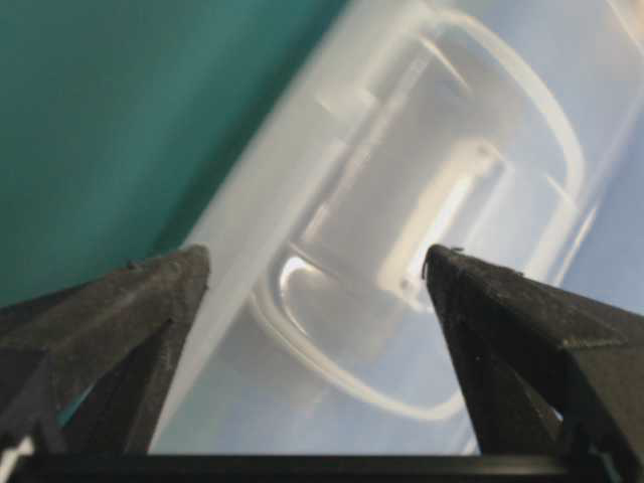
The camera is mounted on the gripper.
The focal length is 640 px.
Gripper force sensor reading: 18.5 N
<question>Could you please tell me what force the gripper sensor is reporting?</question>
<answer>The gripper force sensor is reporting 18.5 N.</answer>
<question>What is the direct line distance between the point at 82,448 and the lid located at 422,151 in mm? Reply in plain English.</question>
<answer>Roughly 185 mm in a straight line.</answer>
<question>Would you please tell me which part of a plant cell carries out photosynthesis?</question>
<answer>Photosynthesis takes place in the chloroplasts.</answer>
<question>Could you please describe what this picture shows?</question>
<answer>A blurry close-up shows a translucent plastic object with a raised, rounded outline between two dark gripper fingers, with a green surface at the upper left.</answer>
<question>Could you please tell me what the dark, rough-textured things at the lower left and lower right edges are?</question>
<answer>The gripper's fingers</answer>
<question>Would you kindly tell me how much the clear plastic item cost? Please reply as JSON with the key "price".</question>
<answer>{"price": "cannot be determined from the photo"}</answer>
